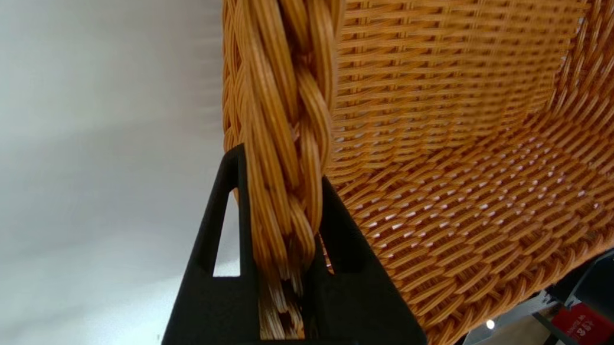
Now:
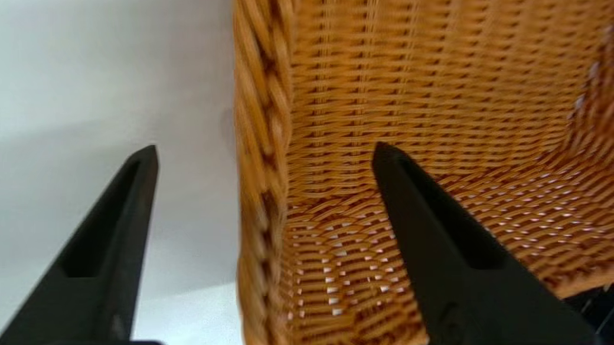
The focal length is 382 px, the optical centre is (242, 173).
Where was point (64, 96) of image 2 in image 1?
[8, 58]
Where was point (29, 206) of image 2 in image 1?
out of view
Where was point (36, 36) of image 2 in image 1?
out of view
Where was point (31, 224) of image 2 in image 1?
out of view
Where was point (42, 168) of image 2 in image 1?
out of view
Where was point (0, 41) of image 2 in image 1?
out of view
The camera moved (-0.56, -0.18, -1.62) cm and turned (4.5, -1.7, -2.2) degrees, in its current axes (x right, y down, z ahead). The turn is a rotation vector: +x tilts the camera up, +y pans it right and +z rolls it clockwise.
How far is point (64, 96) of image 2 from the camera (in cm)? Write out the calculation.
In image 1: (8, 58)
Lens distortion: small
Without the rotation = (8, 58) rotated by (-4.5, 1.7, 2.2) degrees = (32, 83)
Shift in x = 32 - 64 = -32 px
Pixels from centre = 32 - 242 = -210 px
Depth = (focal length × move right - pixels from centre × move ahead) / shift = (382 × (-0.56) - (-210) × (-1.62)) / (-32) = (-213.92 - 340.2) / (-32) = -554.12 / (-32) = 17.3 cm
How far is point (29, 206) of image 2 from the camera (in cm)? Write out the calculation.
In image 1: out of view, so can't triangulate
Estimated depth ≈ 18.3 cm
